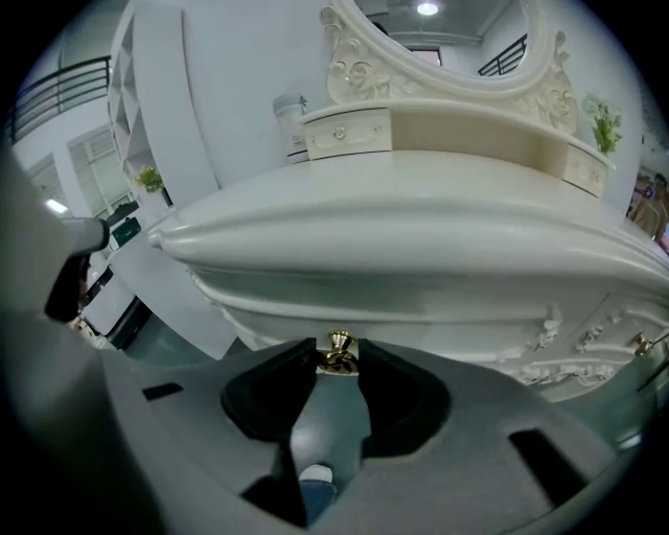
Between the gold knob at (338, 353) and the spot at (286, 137), the one that lies farther from the camera is the spot at (286, 137).
From the camera's viewpoint, the closer of the spot at (319, 152) and the spot at (216, 313) is the spot at (319, 152).
From the viewpoint of this photo, the spot at (226, 177) is 58.1 centimetres away.
Comparing how far the spot at (260, 142) and the spot at (206, 322) are from the camera, the nearer is the spot at (260, 142).
Straight-line distance, the spot at (226, 177) to the gold knob at (338, 353): 83.7 centimetres.
